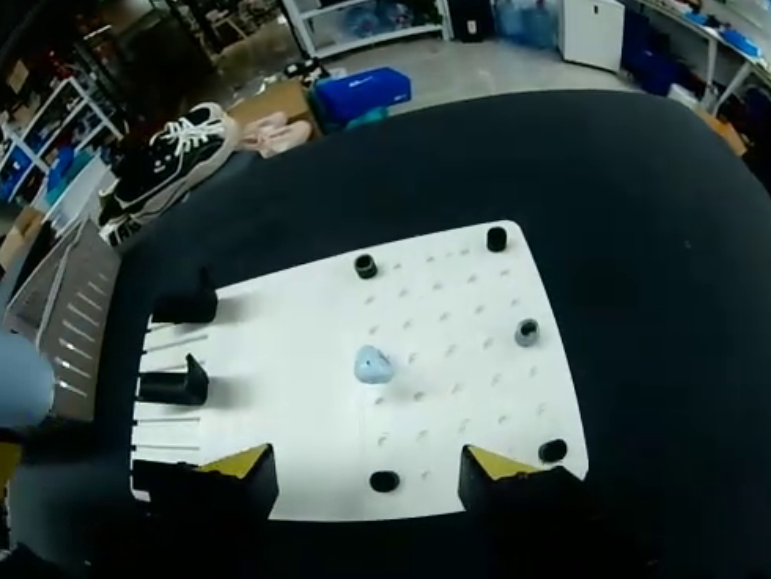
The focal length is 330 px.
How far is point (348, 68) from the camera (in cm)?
207.2
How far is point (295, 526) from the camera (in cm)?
15.7
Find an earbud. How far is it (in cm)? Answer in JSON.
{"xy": [372, 362], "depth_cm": 14.1}
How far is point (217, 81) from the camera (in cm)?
293.9
